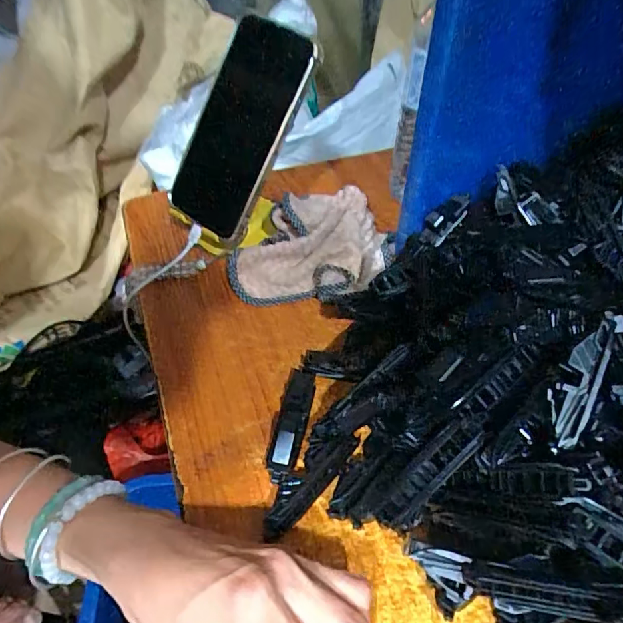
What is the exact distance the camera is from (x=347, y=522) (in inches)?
11.24

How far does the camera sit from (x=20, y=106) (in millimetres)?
764

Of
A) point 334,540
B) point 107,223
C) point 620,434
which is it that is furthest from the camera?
point 107,223

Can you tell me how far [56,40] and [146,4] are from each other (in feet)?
0.581

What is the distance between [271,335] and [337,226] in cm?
10.7

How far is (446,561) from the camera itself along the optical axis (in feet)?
0.798

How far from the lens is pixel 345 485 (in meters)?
0.286

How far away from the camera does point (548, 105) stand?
38.3 centimetres

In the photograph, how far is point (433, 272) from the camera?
0.350 m

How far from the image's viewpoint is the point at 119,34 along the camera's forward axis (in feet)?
2.358

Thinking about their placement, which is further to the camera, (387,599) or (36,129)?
(36,129)

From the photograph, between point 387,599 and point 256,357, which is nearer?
point 387,599

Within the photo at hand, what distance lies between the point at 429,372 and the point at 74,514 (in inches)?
8.51

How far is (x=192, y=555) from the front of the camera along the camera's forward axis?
228 mm

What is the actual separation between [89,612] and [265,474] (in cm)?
32.6

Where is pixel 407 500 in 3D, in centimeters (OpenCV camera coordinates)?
(5.4, 10.5, 27.1)

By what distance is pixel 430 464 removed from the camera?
26.6cm

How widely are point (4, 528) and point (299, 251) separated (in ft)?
0.877

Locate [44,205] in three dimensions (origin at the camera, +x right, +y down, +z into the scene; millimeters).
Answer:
(-450, -179, 818)

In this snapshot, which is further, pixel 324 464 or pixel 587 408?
pixel 324 464

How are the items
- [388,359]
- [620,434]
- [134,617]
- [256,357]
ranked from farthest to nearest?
[256,357] → [388,359] → [620,434] → [134,617]

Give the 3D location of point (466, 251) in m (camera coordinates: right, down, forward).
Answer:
(0.114, -0.044, 0.355)

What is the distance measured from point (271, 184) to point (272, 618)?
1.407ft
